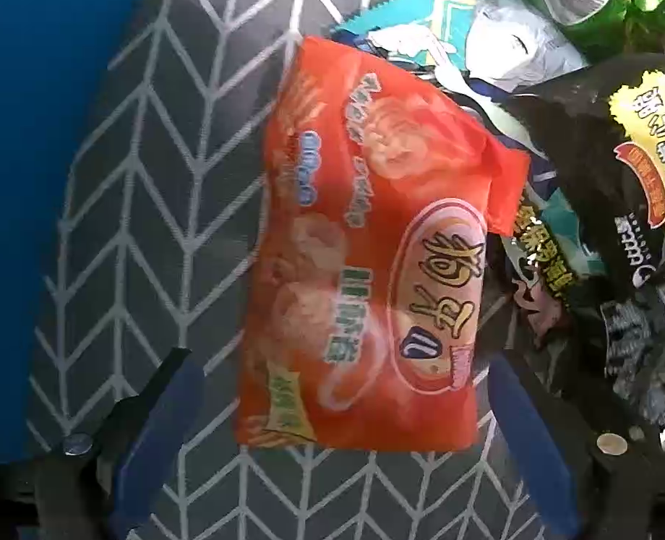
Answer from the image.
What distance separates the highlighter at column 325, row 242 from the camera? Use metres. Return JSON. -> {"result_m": null}
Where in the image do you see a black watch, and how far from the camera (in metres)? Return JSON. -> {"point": null, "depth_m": null}
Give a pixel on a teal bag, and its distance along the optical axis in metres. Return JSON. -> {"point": [462, 23], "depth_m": 0.145}
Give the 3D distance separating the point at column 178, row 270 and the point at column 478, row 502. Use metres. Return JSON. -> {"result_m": 0.176}
